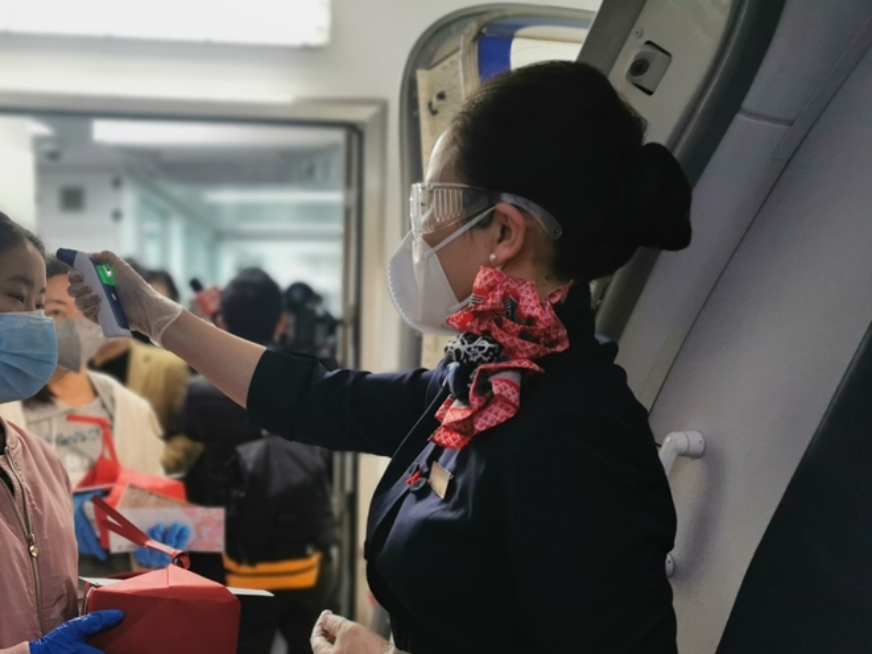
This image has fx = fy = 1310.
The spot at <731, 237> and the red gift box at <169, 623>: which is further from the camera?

The spot at <731, 237>.

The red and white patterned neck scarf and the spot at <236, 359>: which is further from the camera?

The spot at <236, 359>.

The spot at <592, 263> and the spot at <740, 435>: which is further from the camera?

The spot at <740, 435>.

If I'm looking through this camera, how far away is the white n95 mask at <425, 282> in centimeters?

Approx. 176 centimeters.

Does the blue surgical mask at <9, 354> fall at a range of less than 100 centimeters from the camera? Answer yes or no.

No.

